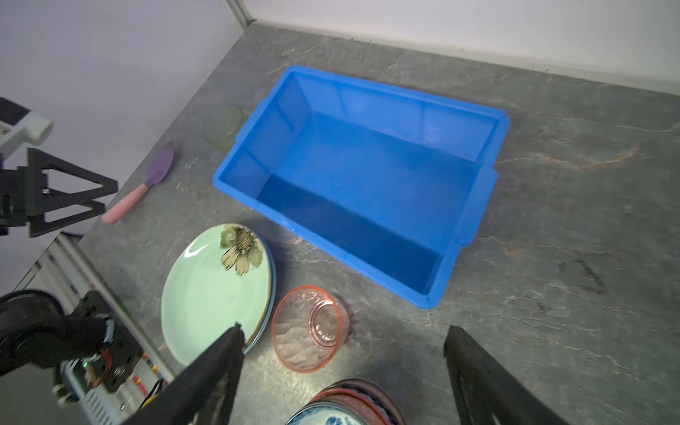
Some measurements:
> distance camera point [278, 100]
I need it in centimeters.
42.3 cm
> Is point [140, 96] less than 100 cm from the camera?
Yes
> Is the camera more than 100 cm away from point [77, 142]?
No
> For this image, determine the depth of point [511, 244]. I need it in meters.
0.326 m
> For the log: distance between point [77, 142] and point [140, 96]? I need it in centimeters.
15.8 cm
